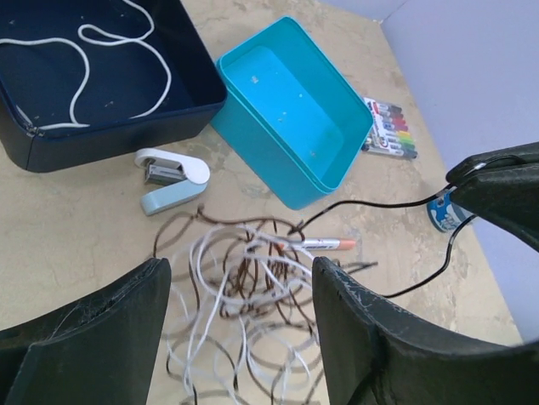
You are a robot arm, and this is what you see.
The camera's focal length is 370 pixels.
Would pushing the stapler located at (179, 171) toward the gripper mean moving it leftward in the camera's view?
No.
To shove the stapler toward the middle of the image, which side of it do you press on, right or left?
Left.
